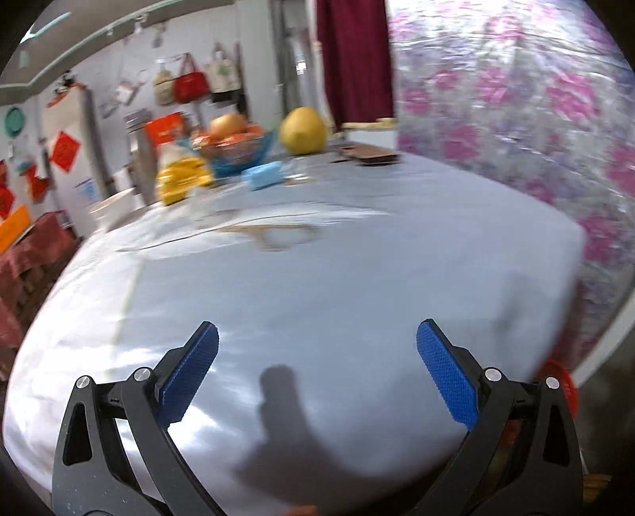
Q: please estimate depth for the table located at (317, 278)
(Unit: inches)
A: 7.6 inches
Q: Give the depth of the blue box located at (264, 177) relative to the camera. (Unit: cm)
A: 39.1 centimeters
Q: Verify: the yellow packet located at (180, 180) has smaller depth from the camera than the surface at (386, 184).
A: no
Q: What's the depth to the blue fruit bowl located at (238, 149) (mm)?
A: 493 millimeters
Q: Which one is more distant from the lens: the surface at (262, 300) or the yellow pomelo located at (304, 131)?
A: the yellow pomelo located at (304, 131)
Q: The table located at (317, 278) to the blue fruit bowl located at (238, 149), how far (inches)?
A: 17.0 inches
